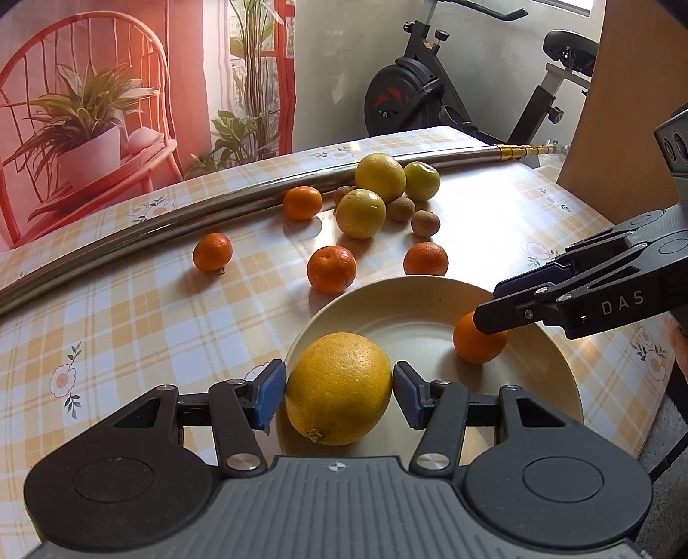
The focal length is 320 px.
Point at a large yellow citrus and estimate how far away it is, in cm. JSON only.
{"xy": [340, 389], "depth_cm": 12.8}
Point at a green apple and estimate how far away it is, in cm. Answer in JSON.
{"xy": [422, 181], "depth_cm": 33.2}
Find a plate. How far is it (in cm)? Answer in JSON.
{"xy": [409, 327], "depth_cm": 22.6}
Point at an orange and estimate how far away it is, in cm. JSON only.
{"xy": [477, 344], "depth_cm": 18.7}
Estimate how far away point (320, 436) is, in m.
0.127
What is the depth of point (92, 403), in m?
0.170
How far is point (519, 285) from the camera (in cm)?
18.3
